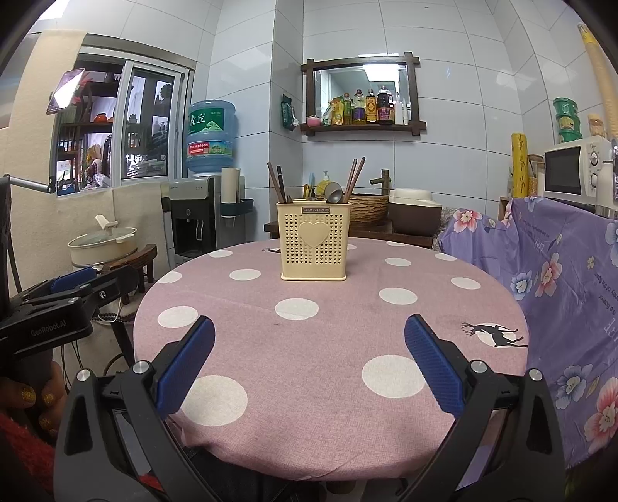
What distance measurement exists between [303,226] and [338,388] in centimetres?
30.7

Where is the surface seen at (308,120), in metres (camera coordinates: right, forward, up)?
(-0.010, 1.325, 0.803)

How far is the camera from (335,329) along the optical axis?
313 mm

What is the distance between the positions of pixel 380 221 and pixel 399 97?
784mm

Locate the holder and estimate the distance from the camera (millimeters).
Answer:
(315, 239), 458 millimeters

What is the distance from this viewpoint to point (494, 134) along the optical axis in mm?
977

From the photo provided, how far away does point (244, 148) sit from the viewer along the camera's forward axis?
3.897 ft

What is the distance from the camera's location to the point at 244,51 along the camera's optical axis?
1.026 m

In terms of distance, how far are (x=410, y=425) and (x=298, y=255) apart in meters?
0.367

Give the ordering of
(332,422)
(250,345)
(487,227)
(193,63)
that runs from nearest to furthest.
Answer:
(332,422), (250,345), (487,227), (193,63)

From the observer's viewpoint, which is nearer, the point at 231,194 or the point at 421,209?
the point at 421,209

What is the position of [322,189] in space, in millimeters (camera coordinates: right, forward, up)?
(80, 1419, 363)

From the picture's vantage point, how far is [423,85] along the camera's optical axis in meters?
1.072

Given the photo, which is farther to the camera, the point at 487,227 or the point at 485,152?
the point at 485,152

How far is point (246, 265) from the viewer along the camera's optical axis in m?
0.578

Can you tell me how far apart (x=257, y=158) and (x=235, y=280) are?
888mm

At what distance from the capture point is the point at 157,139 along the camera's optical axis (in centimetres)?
104.8

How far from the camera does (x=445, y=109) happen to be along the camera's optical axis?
1.067 m
